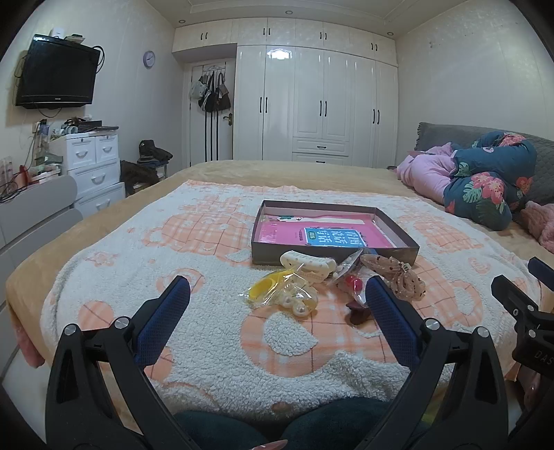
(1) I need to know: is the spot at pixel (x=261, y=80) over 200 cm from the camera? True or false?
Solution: True
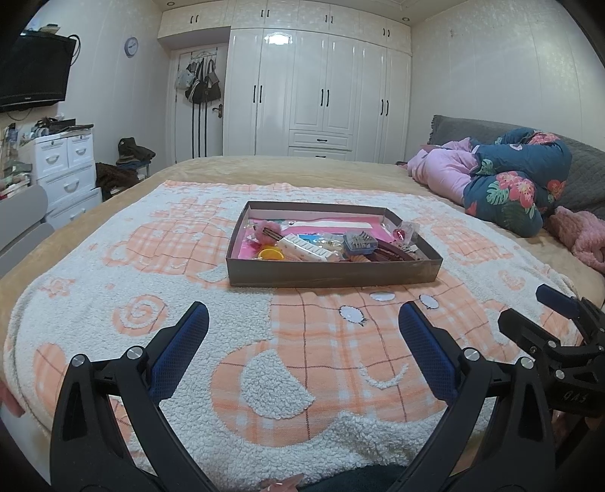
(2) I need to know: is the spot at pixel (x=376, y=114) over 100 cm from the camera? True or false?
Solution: True
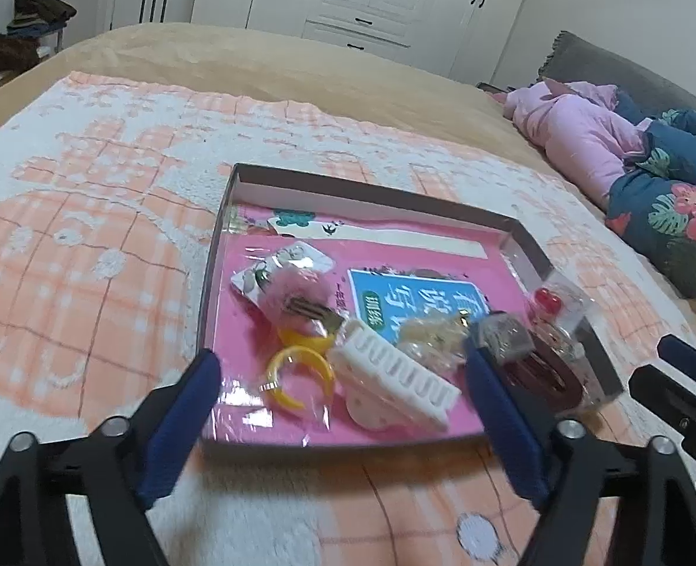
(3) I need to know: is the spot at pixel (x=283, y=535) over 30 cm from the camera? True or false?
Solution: False
